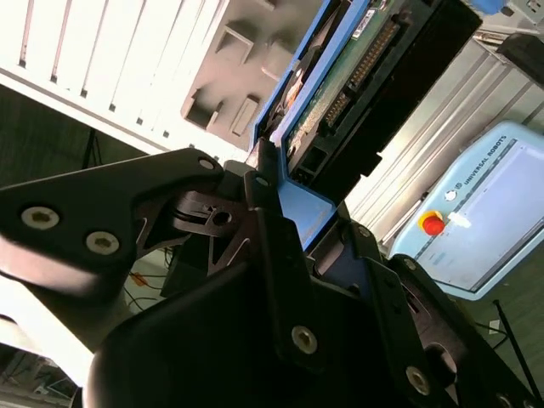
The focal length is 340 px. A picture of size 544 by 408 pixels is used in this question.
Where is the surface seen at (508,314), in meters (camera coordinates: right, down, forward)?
(1.343, 0.638, 1.880)

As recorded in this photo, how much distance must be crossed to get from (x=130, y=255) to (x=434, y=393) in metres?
0.070

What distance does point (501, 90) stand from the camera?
44.7cm

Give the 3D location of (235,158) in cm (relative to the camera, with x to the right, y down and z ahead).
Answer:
(-5.3, -6.5, 50.4)

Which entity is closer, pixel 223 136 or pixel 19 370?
pixel 223 136

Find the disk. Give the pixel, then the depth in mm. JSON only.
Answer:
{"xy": [357, 68], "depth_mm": 118}

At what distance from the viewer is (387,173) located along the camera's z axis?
51.6cm

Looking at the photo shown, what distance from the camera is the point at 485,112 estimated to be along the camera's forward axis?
46.3 centimetres

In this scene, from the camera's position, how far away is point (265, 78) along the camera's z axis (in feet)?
1.421

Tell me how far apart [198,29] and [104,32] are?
0.118m

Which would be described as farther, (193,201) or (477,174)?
(477,174)

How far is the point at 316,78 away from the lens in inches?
5.74

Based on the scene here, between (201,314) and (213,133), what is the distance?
1.406ft

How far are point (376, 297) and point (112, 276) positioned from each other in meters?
0.066

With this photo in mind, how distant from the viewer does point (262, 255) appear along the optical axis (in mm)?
82

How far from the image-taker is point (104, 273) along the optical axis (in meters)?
0.064

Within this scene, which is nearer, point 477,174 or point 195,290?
point 195,290

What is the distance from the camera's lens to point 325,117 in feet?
0.416
